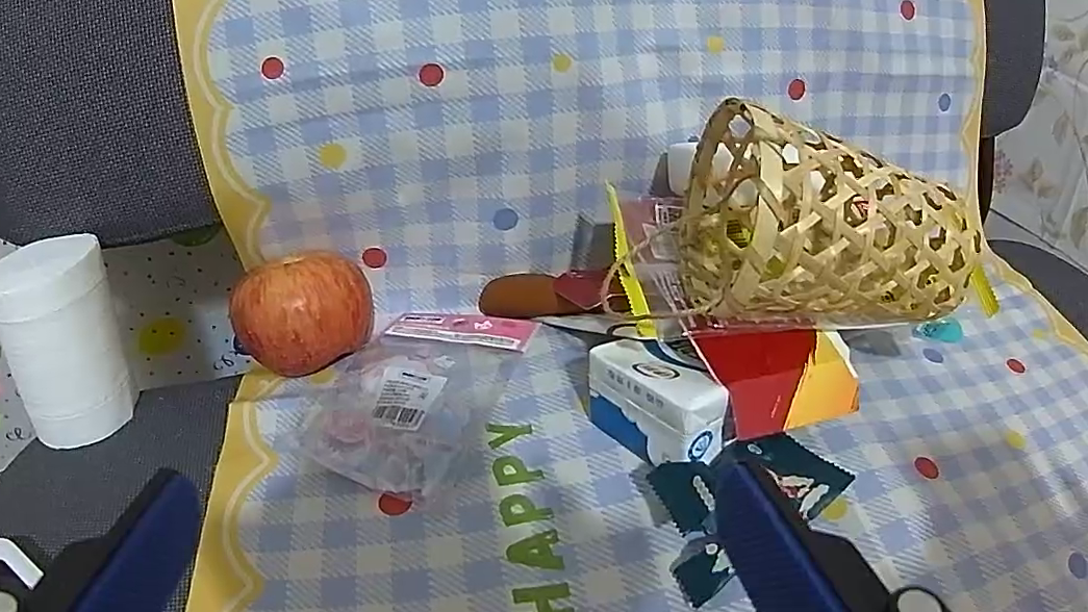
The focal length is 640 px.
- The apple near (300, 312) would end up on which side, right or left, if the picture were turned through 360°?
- Left
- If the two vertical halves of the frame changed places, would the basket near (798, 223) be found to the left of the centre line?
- Yes
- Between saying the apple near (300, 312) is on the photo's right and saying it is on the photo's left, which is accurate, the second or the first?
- The second
